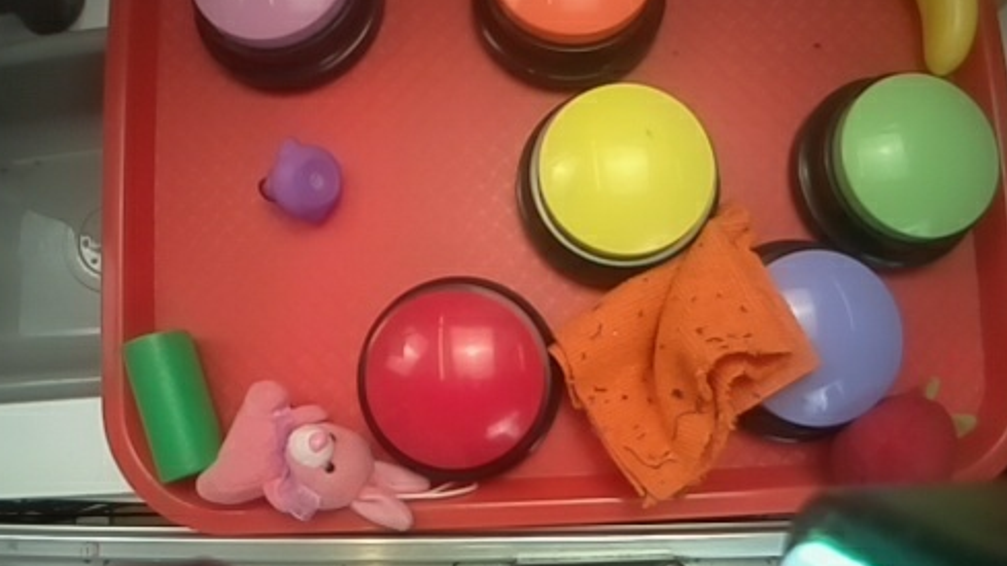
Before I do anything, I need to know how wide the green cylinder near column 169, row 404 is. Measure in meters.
0.029 m
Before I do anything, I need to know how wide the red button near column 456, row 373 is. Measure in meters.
0.078 m
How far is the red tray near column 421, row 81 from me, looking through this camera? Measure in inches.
12.0 in
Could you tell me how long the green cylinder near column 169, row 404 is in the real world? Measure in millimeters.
61 mm
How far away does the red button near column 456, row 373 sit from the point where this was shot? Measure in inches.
10.4 in
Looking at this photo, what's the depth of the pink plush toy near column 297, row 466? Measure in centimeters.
26.6 cm
